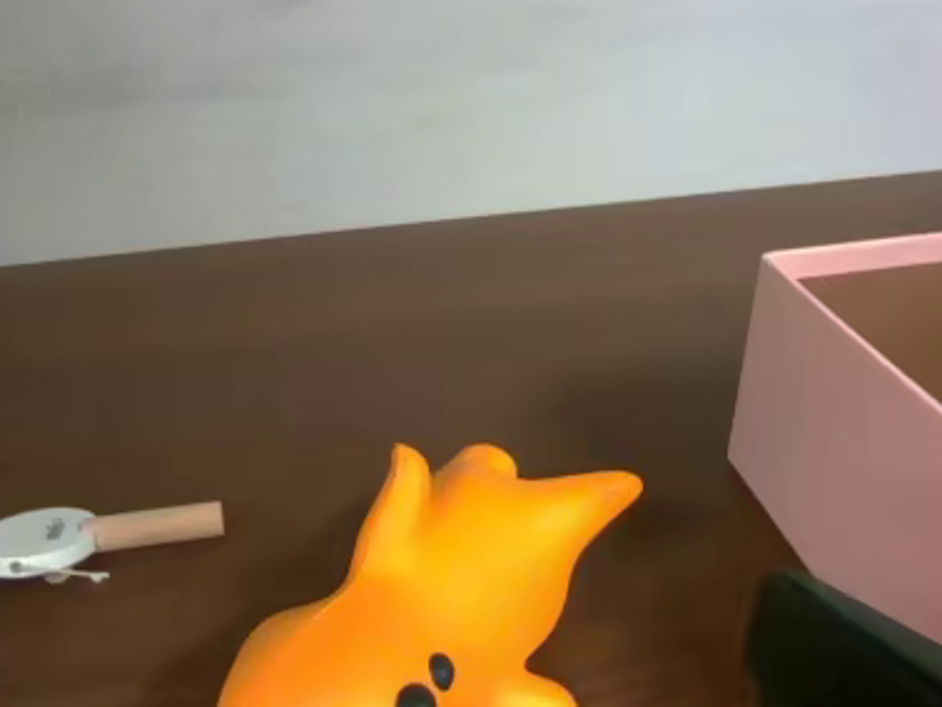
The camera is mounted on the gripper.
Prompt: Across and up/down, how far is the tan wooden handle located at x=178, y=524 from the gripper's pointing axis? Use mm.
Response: left by 81 and down by 151

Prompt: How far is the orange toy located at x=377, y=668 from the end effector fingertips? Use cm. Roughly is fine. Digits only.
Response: 13

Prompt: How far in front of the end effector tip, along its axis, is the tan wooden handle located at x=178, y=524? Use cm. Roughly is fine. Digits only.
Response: 20

